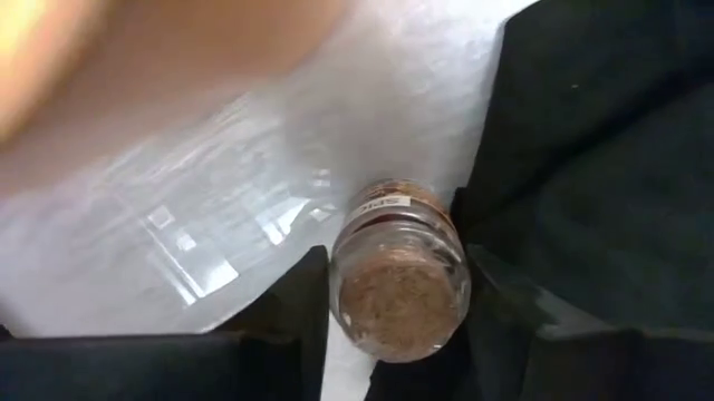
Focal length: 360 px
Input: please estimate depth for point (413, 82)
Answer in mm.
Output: Close to 130 mm.
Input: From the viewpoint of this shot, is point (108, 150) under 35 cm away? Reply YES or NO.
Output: YES
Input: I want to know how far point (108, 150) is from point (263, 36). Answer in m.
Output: Estimated: 0.086 m.
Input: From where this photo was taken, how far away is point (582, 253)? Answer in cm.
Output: Looks like 10.6 cm.
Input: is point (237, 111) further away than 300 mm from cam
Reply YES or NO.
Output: NO
